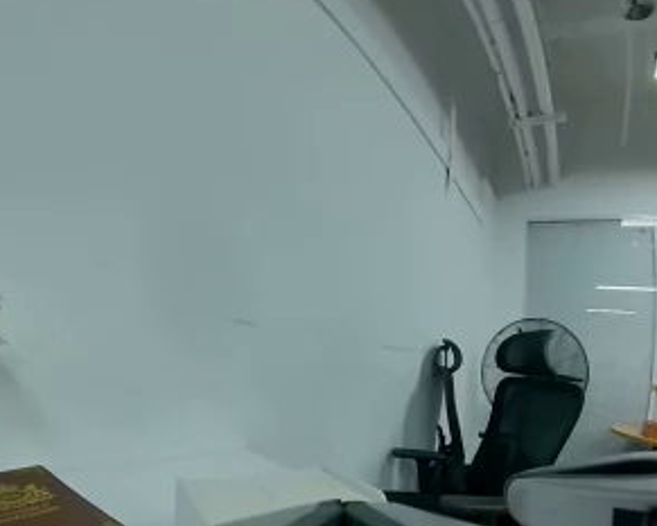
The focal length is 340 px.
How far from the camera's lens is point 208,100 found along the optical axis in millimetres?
764

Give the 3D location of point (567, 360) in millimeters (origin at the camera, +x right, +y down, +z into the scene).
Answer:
(1790, 663, 2140)

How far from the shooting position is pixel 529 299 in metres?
2.68

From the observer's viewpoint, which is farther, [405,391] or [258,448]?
[405,391]

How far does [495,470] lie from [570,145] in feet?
10.34

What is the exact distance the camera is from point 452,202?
2055 mm

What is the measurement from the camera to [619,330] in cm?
217.6

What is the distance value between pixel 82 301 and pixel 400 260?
3.891 ft

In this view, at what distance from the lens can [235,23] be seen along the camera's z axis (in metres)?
0.83

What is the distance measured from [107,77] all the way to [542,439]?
153.6cm

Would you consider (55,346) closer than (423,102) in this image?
Yes

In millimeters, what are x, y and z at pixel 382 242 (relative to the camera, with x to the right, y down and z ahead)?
(212, -83, 1342)

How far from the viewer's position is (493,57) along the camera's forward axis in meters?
1.80

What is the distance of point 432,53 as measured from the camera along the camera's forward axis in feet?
6.65

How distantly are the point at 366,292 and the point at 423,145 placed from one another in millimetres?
961

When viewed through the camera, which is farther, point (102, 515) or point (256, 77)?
point (256, 77)

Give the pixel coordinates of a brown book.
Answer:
(25,520)

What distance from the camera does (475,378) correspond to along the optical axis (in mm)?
2366
